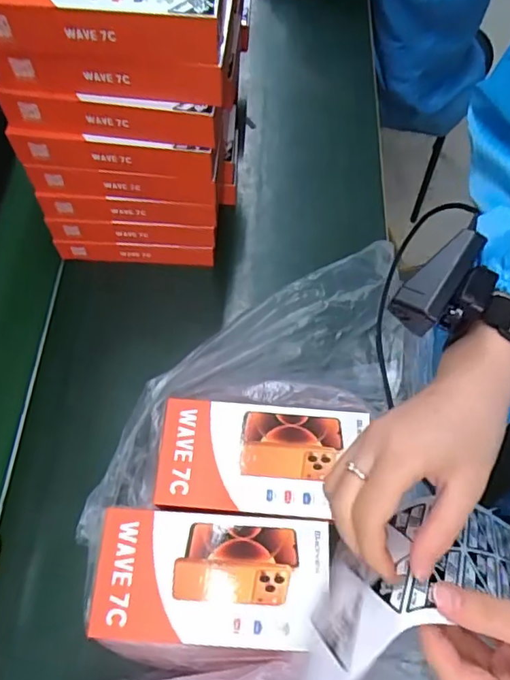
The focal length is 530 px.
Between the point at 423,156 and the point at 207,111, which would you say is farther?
the point at 423,156

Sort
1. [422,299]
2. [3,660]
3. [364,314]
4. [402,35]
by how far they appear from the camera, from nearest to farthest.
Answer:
[422,299] → [3,660] → [364,314] → [402,35]

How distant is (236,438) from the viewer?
0.47 meters

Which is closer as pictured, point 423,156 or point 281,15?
point 281,15

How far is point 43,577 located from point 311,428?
278 millimetres

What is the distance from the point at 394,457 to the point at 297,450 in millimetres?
181

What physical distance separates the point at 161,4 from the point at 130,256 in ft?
1.02

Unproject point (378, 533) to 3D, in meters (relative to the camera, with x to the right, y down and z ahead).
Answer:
(0.066, 0.103, 0.293)

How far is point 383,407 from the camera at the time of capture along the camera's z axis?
0.56m

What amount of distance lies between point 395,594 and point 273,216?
0.49 metres

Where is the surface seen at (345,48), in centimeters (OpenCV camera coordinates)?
(15.6, -50.3, 88.5)

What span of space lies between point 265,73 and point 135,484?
22.78 inches

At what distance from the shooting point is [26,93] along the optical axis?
418 millimetres

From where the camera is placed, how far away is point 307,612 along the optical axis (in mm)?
414

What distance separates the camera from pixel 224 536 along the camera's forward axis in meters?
0.44

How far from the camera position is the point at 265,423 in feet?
1.55

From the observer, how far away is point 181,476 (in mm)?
453

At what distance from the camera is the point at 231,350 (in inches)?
20.40

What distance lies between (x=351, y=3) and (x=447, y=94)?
12.61 inches

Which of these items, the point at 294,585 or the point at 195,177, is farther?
the point at 195,177

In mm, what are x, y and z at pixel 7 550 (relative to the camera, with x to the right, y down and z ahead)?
(-233, 197, 505)

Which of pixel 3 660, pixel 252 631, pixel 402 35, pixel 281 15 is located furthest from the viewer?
pixel 402 35

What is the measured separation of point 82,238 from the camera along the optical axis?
0.58m
